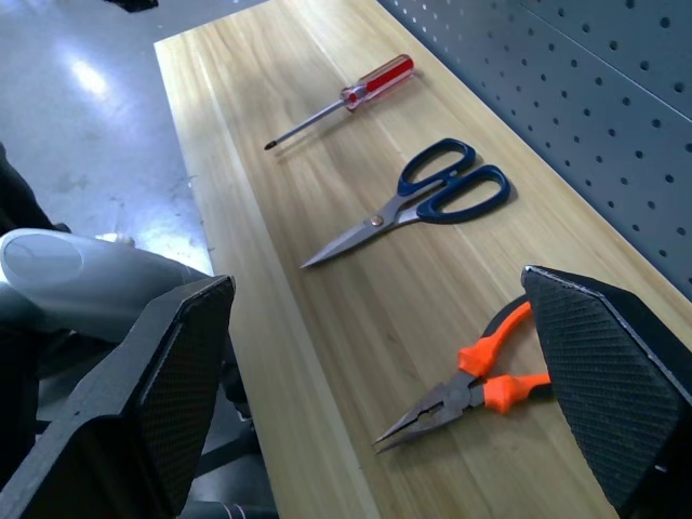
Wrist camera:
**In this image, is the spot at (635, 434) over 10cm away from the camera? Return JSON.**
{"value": false}

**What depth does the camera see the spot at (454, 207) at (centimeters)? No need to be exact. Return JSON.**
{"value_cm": 34}

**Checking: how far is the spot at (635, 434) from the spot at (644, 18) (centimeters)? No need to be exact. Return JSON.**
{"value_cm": 26}

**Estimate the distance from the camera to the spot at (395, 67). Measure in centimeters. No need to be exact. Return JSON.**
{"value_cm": 44}

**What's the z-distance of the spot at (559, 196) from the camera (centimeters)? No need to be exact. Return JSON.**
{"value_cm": 33}

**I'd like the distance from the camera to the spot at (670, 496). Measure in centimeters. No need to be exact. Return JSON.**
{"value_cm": 6}

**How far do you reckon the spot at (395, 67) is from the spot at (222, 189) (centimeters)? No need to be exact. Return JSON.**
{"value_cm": 22}

